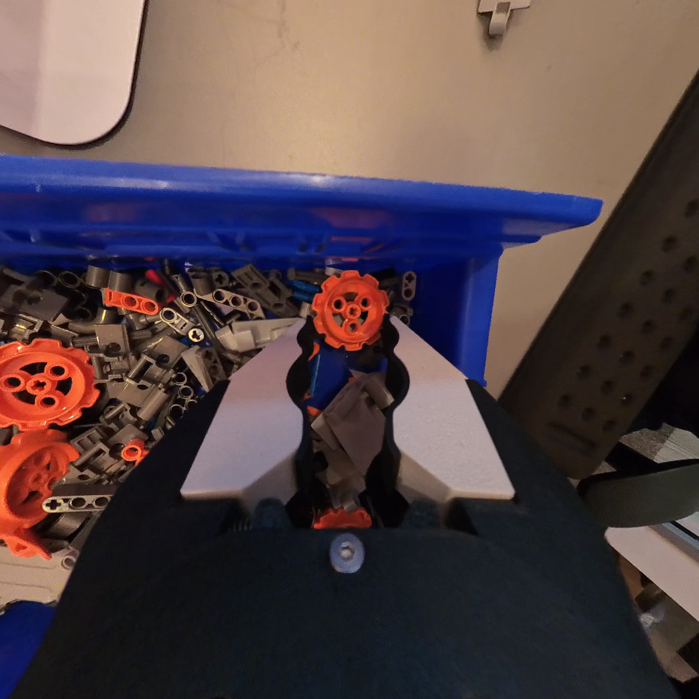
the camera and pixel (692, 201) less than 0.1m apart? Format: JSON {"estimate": false}
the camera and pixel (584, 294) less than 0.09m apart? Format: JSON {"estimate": false}
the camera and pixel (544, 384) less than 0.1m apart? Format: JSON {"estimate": false}
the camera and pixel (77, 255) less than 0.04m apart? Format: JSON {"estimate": false}
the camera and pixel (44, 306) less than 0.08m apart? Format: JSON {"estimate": false}
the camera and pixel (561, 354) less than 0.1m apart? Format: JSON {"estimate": false}
